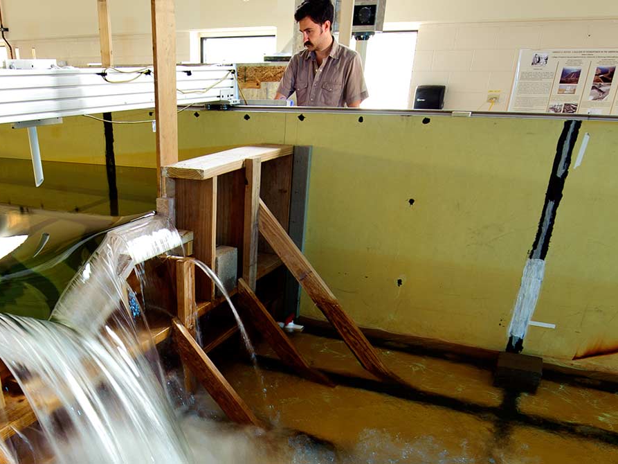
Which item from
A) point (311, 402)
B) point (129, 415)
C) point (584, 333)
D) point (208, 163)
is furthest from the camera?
point (584, 333)

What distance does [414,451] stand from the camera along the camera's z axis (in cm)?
234

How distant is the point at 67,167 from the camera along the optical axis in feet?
11.2

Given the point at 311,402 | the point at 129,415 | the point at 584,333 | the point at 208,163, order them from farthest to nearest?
the point at 584,333
the point at 311,402
the point at 208,163
the point at 129,415

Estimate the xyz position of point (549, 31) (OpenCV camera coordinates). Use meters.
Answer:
(1.73, -1.54, 4.44)

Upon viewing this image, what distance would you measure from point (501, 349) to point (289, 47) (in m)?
2.33

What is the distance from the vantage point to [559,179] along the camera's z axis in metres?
2.67

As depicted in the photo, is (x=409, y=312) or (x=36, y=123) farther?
(x=409, y=312)

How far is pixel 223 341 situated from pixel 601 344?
1.91 meters

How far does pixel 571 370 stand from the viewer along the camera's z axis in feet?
10.1

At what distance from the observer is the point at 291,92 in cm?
335

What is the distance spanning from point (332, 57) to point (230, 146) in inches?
34.7

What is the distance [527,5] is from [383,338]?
9.53ft

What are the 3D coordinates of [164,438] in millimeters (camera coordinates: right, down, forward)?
(-574, 800, 1885)

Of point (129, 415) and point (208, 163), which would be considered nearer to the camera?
point (129, 415)

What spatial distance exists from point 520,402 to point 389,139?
4.70ft

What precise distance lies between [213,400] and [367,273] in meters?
1.15

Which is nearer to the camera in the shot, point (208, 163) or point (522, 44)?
point (208, 163)

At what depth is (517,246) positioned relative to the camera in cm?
282

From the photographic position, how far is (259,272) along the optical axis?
107 inches

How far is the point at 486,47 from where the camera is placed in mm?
4538

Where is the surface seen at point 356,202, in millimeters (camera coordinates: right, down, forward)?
(204, -158, 2863)

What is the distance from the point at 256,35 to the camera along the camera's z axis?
4979 mm
